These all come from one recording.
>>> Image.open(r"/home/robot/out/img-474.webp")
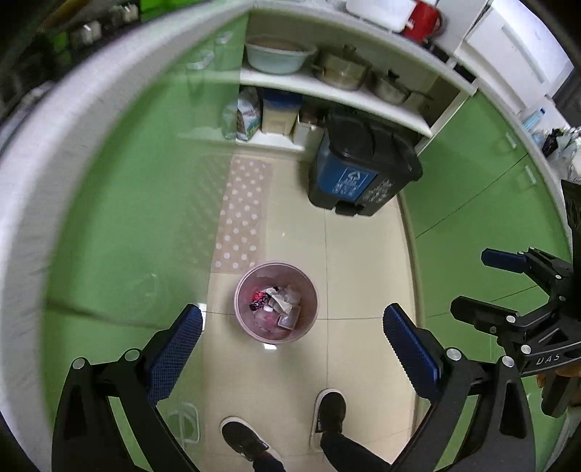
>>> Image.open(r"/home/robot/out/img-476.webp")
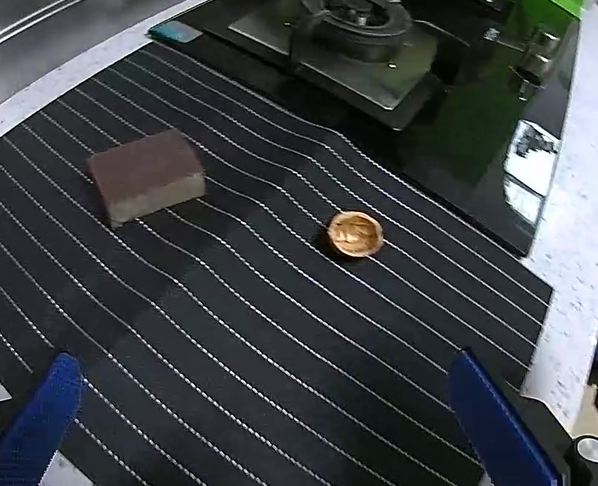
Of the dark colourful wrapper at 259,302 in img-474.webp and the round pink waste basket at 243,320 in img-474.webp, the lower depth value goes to the round pink waste basket.
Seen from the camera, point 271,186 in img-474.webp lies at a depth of 1.012 m.
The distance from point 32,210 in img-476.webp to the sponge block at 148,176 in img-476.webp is 0.091 m.
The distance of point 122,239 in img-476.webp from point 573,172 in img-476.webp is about 0.436 m.
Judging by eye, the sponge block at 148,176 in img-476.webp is 0.284 m from the camera.
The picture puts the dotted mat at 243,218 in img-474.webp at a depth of 0.921 m.
